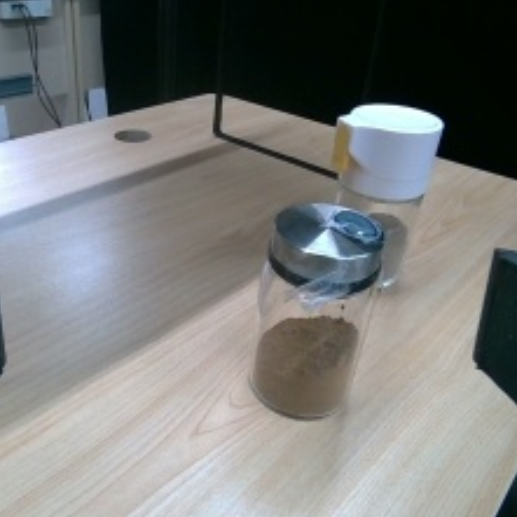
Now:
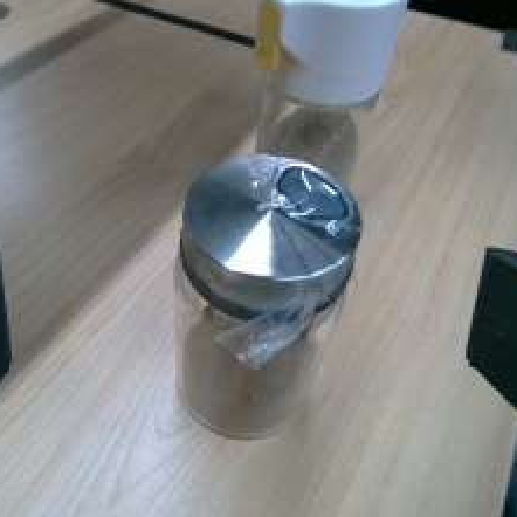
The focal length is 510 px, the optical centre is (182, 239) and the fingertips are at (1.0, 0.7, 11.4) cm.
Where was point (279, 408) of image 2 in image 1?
[325, 386]
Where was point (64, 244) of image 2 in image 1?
[171, 284]
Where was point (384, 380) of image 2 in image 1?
[413, 403]
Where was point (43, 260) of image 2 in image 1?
[152, 290]
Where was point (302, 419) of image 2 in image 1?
[342, 416]
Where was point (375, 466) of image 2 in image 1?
[396, 455]
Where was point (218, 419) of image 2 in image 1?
[277, 396]
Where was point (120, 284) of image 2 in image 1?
[213, 311]
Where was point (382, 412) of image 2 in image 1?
[408, 424]
